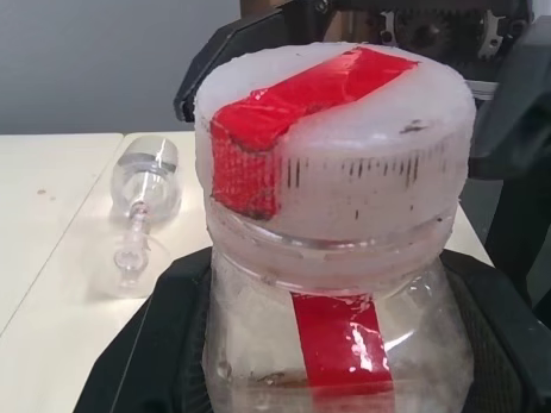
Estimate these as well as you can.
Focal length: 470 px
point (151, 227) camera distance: 44.6 cm
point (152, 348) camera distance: 6.6 cm
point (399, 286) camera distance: 7.0 cm
